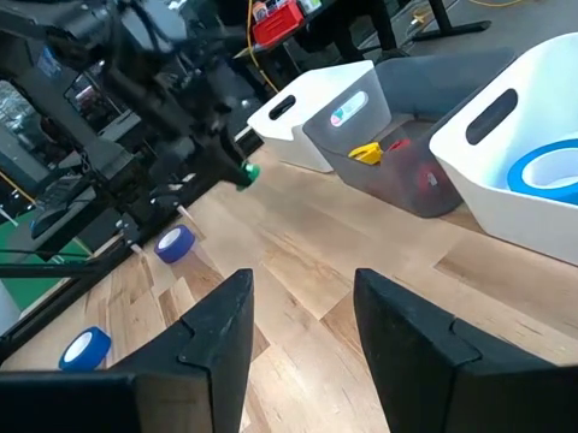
Suppose you drive the end effector forward by 20 centimetres. Would you still come up short of the blue tape roll seen at x=562, y=173?
No.
Relative to my fingertips, how far to the side is the grey bin seen at x=429, y=83 in centimeters?
Right by 16.1 centimetres.
Is the blue tape roll seen at x=562, y=173 positioned to the left or right of the gripper in this frame?
Right.
wrist view, fingers at the grey bin seen at x=429, y=83, up or down?
Up.
By how much should the gripper move forward to bring its tips level with the grey bin seen at x=429, y=83 in centimeters?
About 34.9 centimetres.
